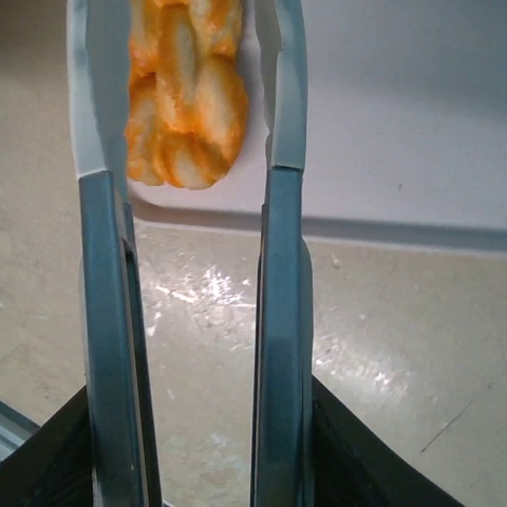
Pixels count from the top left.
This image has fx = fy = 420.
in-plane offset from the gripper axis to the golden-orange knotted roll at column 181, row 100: Left: 1 cm, up: 5 cm
